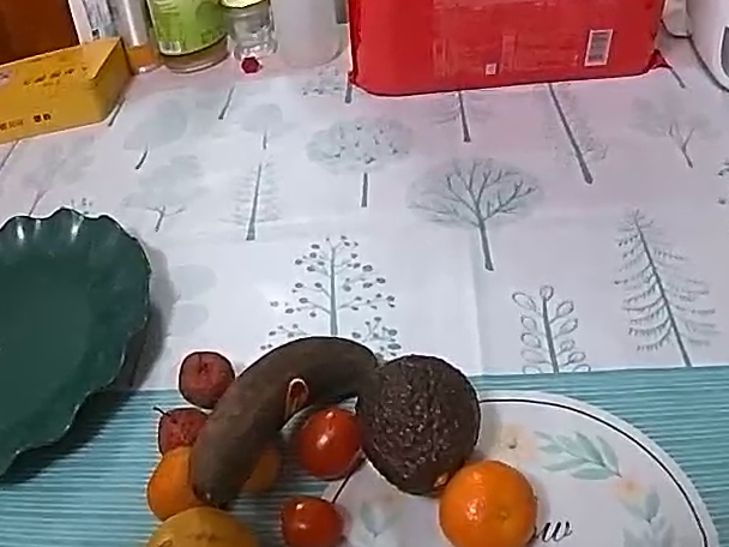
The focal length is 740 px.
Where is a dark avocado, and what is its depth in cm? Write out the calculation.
Pixel: (425, 419)
Endpoints: (371, 465), (463, 373)
Apparent size = √((463 − 371)² + (465 − 373)²) = 130 px
Physical size ≈ 6.1 cm
Distance from the camera = focal length × physical size / apparent size = 740 × 6.1 / 130 = 34.7 cm
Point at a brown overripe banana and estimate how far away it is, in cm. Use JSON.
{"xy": [270, 409], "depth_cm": 33.4}
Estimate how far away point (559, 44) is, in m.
0.592
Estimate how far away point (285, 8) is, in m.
0.614
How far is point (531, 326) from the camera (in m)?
0.438
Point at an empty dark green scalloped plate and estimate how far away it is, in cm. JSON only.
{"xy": [1, 350], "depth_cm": 41.9}
